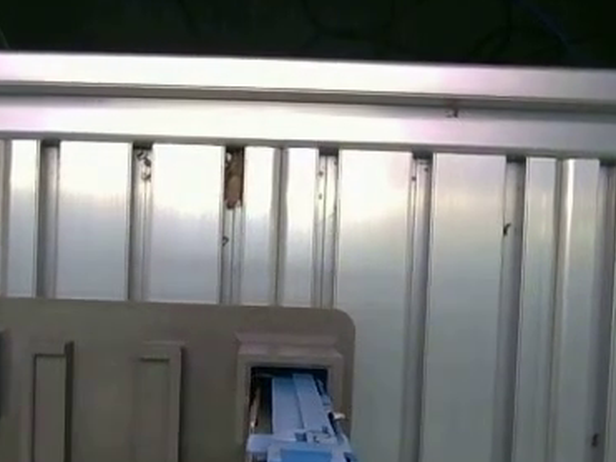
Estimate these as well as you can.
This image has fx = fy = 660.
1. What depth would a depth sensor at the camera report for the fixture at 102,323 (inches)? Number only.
10.5
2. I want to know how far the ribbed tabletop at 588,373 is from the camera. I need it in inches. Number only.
11.4
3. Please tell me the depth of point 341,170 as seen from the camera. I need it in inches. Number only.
11.3
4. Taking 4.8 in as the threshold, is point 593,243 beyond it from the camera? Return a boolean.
true
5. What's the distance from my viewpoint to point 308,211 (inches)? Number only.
11.2
